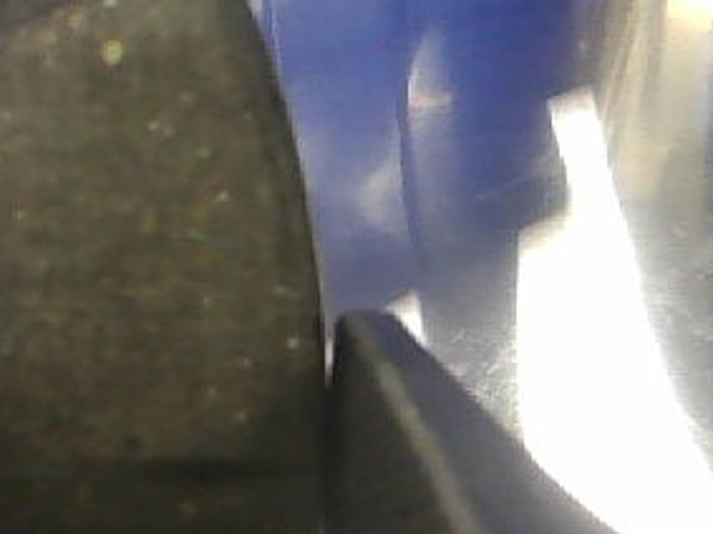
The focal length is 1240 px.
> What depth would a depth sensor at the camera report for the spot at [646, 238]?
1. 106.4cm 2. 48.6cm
2
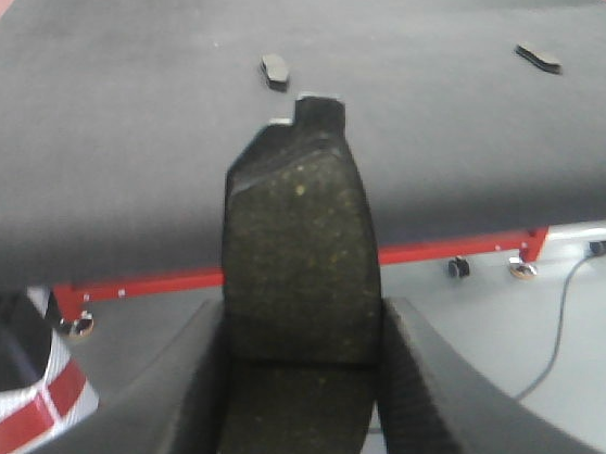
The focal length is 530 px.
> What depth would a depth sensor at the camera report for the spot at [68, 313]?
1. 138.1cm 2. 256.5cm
1
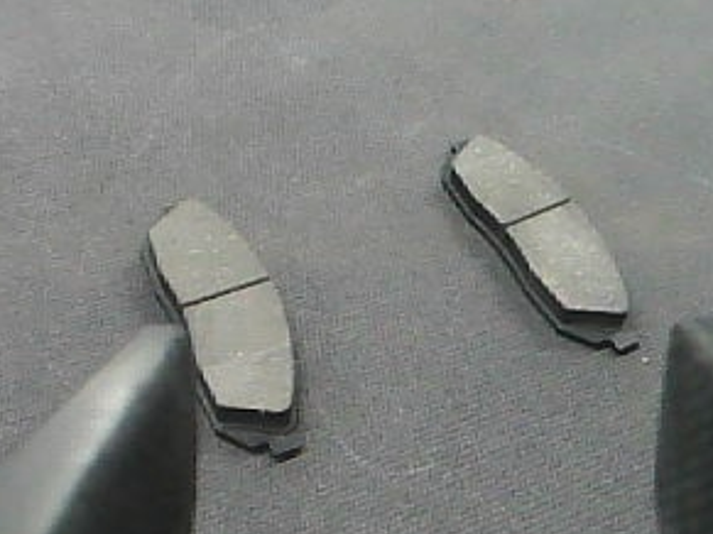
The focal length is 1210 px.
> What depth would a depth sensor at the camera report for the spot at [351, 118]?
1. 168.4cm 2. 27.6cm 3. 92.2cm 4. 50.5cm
4
